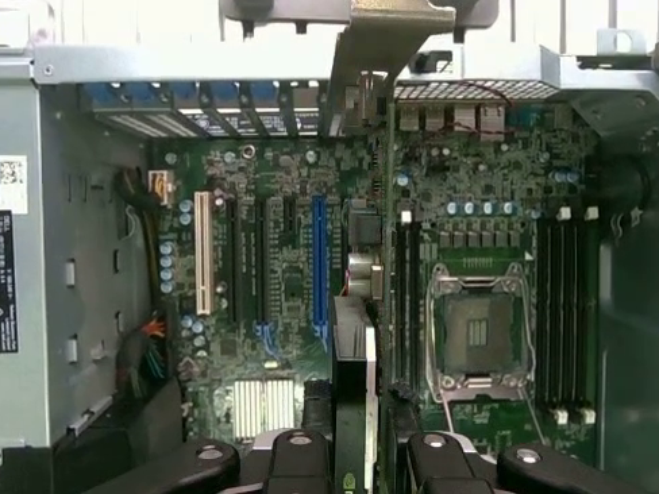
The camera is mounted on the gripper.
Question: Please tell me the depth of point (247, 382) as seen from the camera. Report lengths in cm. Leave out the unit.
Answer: 38.6

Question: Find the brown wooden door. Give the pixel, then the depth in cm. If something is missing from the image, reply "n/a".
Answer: n/a

